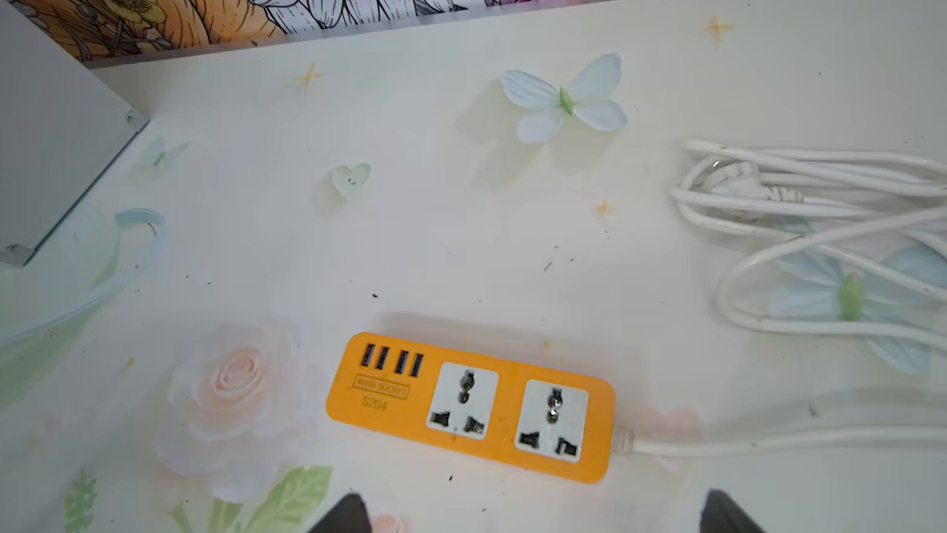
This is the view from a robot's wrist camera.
How far left or right of the fingertips is the orange power strip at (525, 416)? left 5 mm
